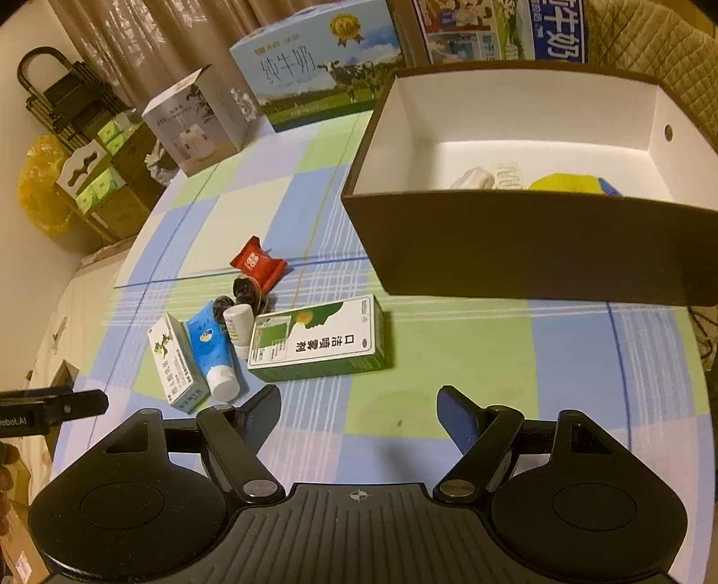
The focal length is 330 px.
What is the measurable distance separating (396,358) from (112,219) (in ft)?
4.457

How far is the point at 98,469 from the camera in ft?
0.164

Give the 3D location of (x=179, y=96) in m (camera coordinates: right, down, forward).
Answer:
(-0.319, -0.382, 0.445)

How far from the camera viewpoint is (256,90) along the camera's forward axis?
1.584 ft

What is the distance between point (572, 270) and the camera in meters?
0.211

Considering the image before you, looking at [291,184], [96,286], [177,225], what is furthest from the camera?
[96,286]

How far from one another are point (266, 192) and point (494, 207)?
1.225ft

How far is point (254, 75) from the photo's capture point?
0.456 m

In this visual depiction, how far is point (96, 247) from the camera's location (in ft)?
4.102

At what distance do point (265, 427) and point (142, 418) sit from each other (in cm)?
4.7

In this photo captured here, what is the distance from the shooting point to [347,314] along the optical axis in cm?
27.2

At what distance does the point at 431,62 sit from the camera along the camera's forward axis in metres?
0.455

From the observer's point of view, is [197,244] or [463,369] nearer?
[463,369]

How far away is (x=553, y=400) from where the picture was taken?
0.211 meters

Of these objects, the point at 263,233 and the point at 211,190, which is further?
the point at 211,190

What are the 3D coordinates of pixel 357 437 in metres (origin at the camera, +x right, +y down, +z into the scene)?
(-0.001, 0.097, 0.246)

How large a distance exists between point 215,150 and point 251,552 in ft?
2.231

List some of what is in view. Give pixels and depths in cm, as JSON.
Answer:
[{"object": "small white bottle", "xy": [237, 324], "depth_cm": 28.9}, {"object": "brown box", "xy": [515, 242], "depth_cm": 20.5}, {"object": "red sachet", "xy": [256, 263], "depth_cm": 35.7}, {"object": "blue tube", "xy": [210, 348], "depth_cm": 32.4}, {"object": "grey appliance box", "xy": [197, 121], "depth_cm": 49.6}, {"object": "green-and-white box", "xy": [318, 338], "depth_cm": 26.8}]
